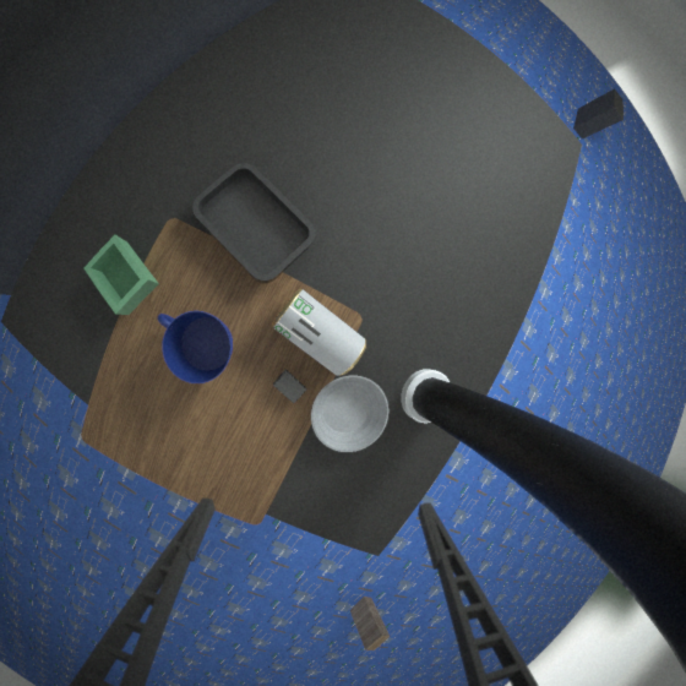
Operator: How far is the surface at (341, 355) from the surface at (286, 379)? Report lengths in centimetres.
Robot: 9
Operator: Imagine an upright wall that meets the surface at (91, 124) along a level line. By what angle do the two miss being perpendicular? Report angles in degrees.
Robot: 90
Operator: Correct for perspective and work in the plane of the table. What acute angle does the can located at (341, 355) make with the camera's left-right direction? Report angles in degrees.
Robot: 38
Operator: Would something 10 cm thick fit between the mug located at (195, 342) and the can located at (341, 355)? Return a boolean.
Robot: False
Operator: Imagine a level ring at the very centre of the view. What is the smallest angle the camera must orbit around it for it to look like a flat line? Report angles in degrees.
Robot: 76
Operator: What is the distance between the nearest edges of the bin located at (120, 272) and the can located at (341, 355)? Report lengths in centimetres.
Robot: 18
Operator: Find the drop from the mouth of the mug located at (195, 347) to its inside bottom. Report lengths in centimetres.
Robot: 7
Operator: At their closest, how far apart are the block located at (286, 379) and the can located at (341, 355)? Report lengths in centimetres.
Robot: 4
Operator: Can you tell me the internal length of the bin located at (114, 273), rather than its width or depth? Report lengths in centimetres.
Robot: 7
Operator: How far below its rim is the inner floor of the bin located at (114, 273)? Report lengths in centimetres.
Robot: 4
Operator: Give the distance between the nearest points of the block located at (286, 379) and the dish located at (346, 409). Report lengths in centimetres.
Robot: 2
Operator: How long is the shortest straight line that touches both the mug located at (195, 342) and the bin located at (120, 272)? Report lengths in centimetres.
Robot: 5
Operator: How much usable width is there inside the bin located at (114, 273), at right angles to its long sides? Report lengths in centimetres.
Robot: 5
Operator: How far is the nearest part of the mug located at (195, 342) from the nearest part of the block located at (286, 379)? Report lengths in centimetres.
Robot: 7
